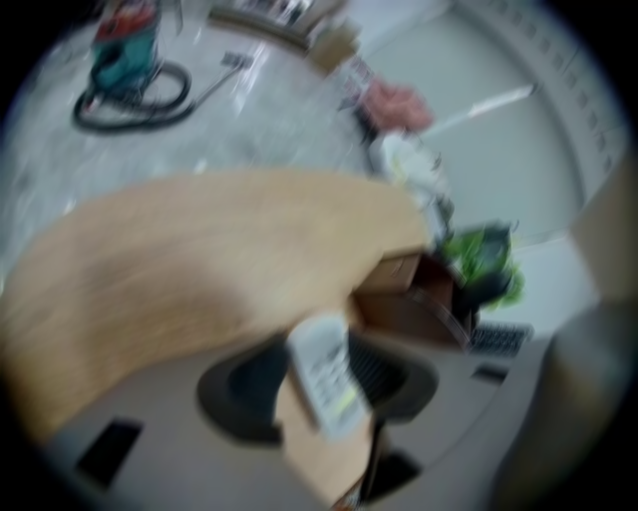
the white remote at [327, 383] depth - 10.3 centimeters
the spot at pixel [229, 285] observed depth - 9.0 centimeters
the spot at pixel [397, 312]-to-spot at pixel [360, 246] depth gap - 6.3 centimeters
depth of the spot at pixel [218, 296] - 8.5 centimeters
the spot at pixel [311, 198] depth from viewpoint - 14.9 centimeters
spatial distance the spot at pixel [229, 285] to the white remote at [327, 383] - 10.9 centimeters
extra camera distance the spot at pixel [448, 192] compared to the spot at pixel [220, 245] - 136.0 centimeters
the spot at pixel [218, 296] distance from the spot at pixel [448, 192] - 232.7 centimeters
